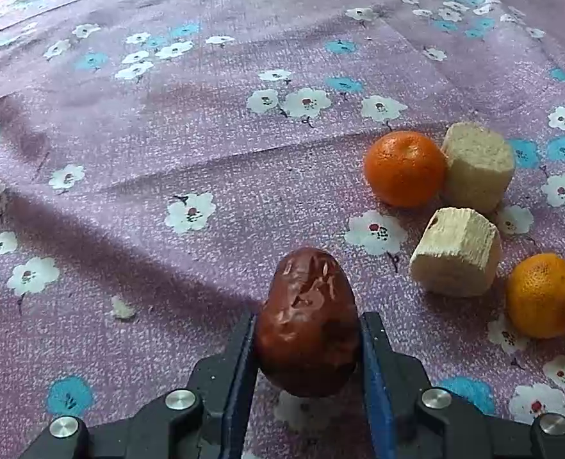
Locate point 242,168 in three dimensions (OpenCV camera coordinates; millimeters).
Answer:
(-19, -29, 185)

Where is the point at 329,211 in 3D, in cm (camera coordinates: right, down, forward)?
(2.0, -0.8, 16.9)

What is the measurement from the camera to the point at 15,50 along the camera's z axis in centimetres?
30.1

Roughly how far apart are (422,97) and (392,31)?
0.290 feet

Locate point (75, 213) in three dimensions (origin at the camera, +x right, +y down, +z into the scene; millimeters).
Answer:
(-94, -7, 161)

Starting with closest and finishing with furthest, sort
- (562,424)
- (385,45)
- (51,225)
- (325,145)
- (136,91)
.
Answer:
(562,424), (51,225), (325,145), (136,91), (385,45)

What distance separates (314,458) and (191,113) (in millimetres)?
183

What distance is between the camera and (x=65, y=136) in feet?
0.68

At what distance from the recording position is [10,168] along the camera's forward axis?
0.637 feet

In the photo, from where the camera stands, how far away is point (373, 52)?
0.25 m

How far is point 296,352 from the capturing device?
0.326 ft

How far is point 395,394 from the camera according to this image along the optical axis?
0.264 ft

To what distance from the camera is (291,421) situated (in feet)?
0.39

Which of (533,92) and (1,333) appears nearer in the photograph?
(1,333)

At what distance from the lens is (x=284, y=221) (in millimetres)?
167

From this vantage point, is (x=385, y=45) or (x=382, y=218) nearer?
(x=382, y=218)

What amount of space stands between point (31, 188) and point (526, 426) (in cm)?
22.2

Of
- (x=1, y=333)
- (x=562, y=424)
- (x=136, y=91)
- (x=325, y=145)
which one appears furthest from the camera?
(x=136, y=91)

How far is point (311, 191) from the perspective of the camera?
0.18 m

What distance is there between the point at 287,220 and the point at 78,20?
1.096 ft

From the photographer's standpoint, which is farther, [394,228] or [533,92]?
[533,92]

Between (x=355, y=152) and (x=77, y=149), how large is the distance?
15.5 centimetres

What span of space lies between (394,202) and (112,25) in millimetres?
303
